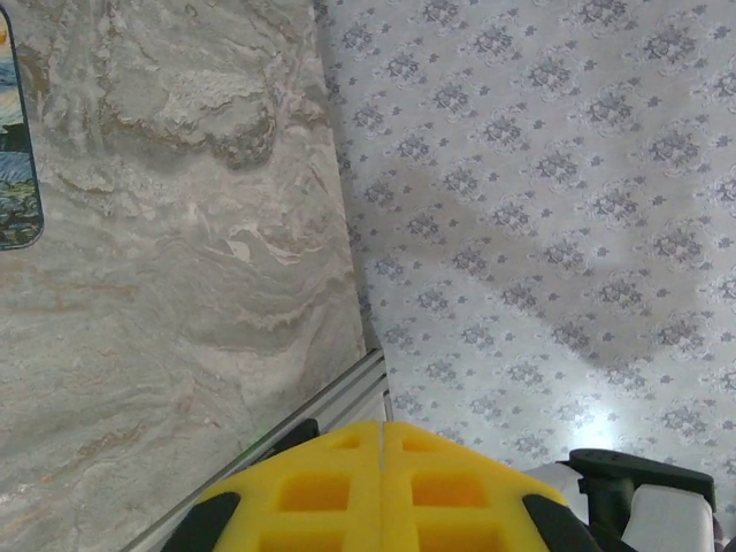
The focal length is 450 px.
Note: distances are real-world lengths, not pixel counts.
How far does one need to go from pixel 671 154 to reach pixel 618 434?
0.377 metres

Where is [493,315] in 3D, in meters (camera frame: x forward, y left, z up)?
(0.666, -0.178, -0.057)

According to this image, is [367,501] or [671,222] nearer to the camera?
[367,501]

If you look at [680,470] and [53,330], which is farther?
[680,470]

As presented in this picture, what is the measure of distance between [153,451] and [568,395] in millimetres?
537

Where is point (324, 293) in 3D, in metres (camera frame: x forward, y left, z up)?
(0.610, 0.066, -0.023)

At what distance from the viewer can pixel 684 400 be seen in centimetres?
57.9

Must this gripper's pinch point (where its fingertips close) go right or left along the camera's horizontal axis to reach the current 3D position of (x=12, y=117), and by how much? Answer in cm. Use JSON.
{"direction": "left", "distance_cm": 18.7}

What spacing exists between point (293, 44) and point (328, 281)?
31.2 centimetres

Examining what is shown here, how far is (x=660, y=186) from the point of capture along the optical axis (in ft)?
1.784

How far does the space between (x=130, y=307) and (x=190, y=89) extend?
0.214 meters

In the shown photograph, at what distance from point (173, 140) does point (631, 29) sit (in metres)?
0.528

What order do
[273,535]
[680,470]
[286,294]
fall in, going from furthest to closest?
[286,294], [680,470], [273,535]

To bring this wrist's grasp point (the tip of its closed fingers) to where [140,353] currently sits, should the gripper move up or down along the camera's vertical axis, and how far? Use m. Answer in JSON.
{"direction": "down", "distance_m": 0.028}

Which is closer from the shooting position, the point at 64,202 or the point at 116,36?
the point at 64,202

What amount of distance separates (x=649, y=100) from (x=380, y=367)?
524 millimetres

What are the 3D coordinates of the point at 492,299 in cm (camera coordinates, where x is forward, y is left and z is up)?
(66.2, -17.5, -3.3)

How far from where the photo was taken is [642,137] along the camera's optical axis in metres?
0.542

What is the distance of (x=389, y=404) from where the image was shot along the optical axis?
2.514 feet

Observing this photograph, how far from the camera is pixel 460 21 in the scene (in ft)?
1.985

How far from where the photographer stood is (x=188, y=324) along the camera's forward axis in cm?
40.9

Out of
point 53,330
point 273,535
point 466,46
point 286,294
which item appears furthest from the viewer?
point 466,46

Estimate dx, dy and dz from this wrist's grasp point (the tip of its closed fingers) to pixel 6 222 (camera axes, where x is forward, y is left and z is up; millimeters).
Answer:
(131, 186, 62)

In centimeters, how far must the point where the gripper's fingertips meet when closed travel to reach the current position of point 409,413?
70.1

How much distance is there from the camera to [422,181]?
67.3 centimetres

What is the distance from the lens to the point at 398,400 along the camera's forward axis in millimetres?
767

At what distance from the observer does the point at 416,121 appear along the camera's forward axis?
2.159 ft
